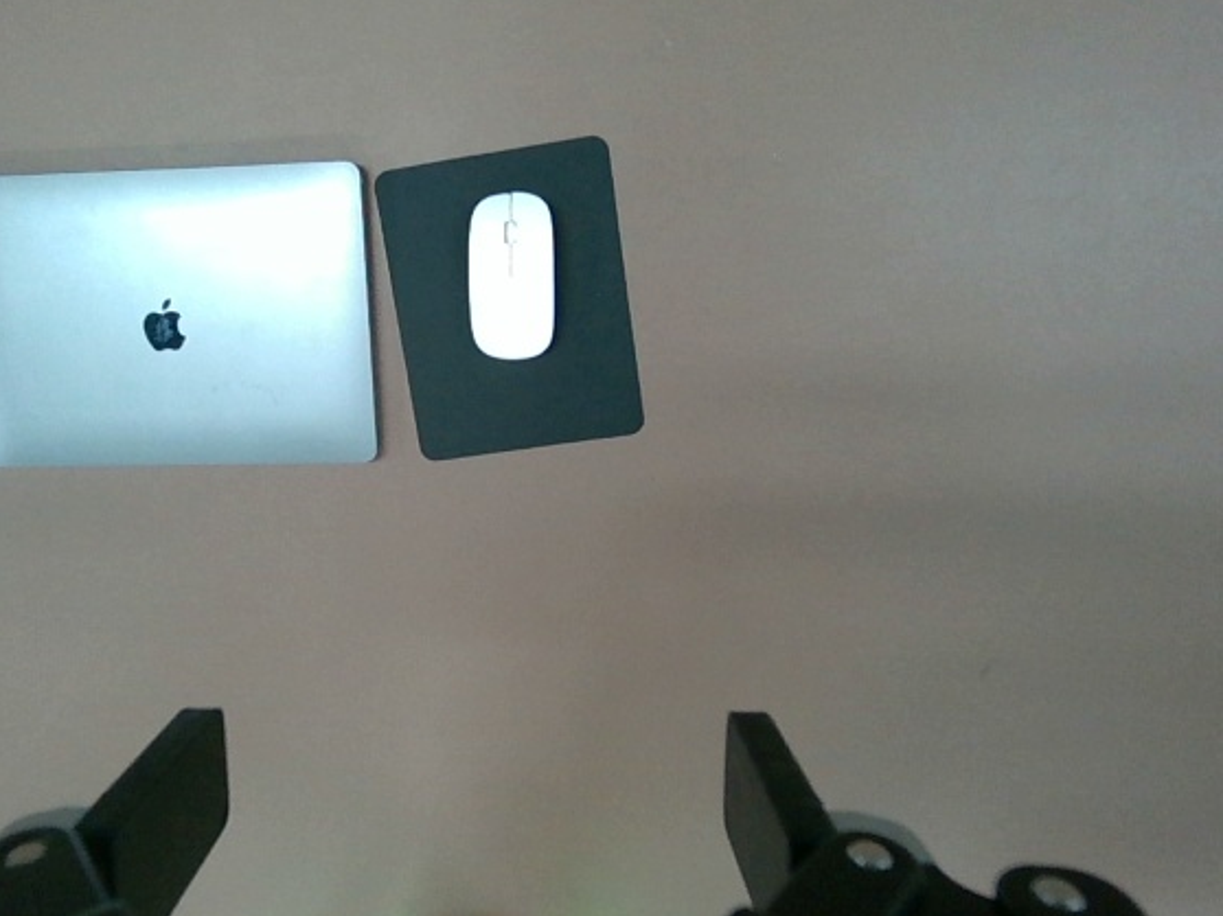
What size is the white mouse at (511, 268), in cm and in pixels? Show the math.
True span ≈ 11.3 cm
Edges: (511, 191), (511, 358)
Span in pixels = 358 − 191 = 167 px
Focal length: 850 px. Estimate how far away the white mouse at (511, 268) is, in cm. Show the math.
Distance from the camera = focal length × true span ÷ span in pixels = 850 × 11.3 ÷ 167 = 57.5 cm
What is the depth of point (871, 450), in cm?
60.7
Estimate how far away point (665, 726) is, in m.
0.654
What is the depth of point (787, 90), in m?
0.566
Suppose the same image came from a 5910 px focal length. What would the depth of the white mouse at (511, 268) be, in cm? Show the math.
Distance from the camera = focal length × true span ÷ span in pixels = 5910 × 11.3 ÷ 167 = 399.9 cm
